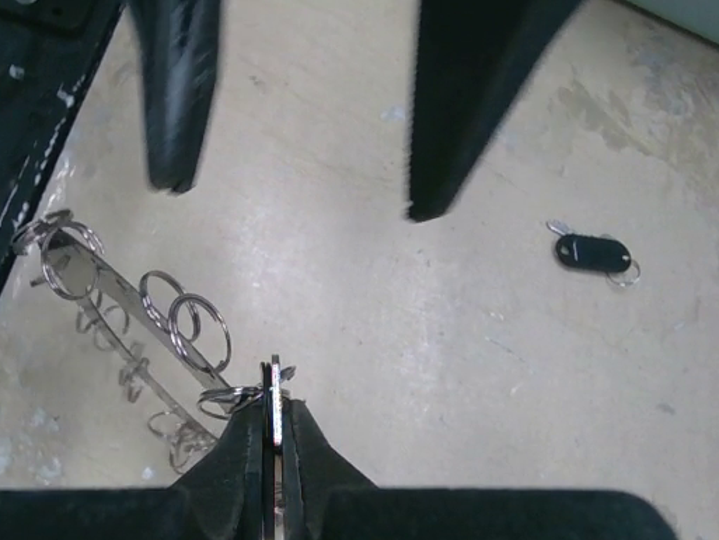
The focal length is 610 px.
For this image, determine the depth of the spot at (559, 16). Answer in a sentence.
=> The camera is separated from the spot at (559, 16) by 11.1 centimetres.
For this image, determine the depth of the spot at (373, 240). Answer in a sentence.
=> The camera is separated from the spot at (373, 240) by 35.4 centimetres.
For this image, determine the depth of the spot at (669, 295). Answer in a sentence.
=> The camera is separated from the spot at (669, 295) by 39.9 centimetres.
For this image, determine the depth of the spot at (592, 131). Answer in a sentence.
=> The camera is separated from the spot at (592, 131) by 42.9 centimetres.
For this image, determine the depth of the spot at (543, 90). Answer in a sentence.
=> The camera is separated from the spot at (543, 90) by 43.0 centimetres.
For this image, determine the depth of the spot at (208, 157). Answer in a sentence.
=> The camera is separated from the spot at (208, 157) by 34.3 centimetres.
